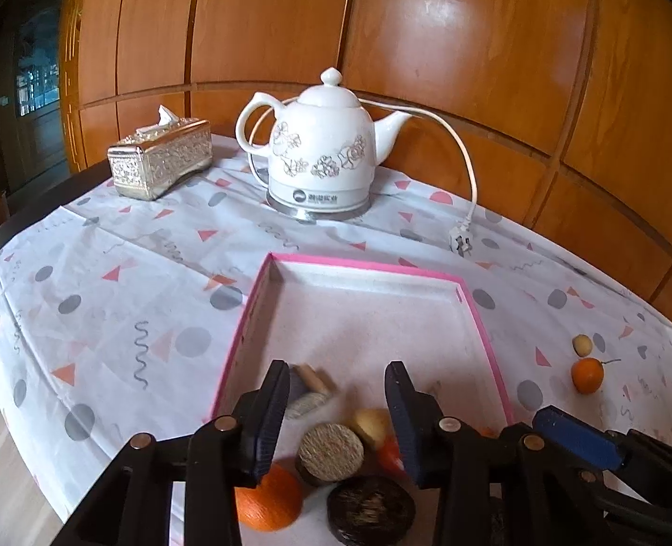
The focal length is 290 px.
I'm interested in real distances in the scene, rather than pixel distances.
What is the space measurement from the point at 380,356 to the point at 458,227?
0.742 ft

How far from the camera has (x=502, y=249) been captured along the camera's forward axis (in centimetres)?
39.0

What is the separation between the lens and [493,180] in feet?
1.36

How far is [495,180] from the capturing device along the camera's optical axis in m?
0.41

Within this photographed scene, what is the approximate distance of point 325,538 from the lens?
0.357ft

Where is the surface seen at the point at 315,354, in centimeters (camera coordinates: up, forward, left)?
(-6.0, 21.1, 1.5)

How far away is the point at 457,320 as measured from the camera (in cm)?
25.4

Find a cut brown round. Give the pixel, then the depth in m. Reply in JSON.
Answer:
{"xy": [331, 454], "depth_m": 0.130}

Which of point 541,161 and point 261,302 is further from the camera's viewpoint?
point 541,161

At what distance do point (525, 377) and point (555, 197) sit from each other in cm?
34.2

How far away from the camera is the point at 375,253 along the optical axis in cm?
32.0

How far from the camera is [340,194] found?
359 millimetres

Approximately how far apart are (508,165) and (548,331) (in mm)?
272

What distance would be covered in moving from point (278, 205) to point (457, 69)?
0.35m

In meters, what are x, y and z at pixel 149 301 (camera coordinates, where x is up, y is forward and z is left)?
(-0.024, 0.231, 0.173)

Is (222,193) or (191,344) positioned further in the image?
(222,193)

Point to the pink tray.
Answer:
(474,301)

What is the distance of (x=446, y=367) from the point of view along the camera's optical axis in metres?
0.21

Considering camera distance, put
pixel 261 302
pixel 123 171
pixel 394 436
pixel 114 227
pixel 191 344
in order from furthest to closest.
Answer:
pixel 123 171 > pixel 114 227 > pixel 261 302 > pixel 191 344 > pixel 394 436
